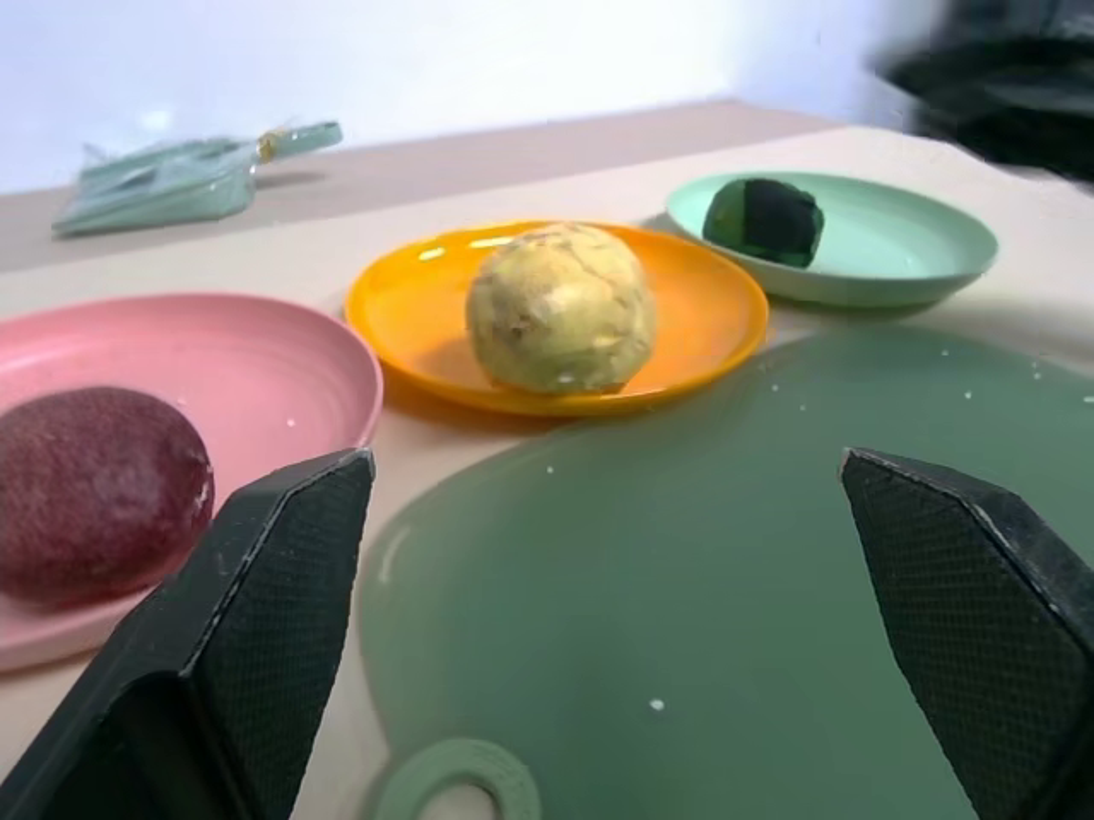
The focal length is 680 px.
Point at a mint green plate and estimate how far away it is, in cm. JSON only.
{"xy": [898, 248], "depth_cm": 43.6}
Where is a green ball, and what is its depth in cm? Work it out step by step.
Pixel: (770, 221)
Edge pixels: (711, 203), (821, 234)
Size in pixels = √((821 - 711)² + (234 - 203)²) = 114 px
Actual size ≈ 6.2 cm
Distance = focal length · actual size / size in pixels = 680 · 6.2 / 114 = 37.0 cm
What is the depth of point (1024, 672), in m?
0.064
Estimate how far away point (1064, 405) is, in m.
0.281
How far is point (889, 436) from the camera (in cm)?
26.0
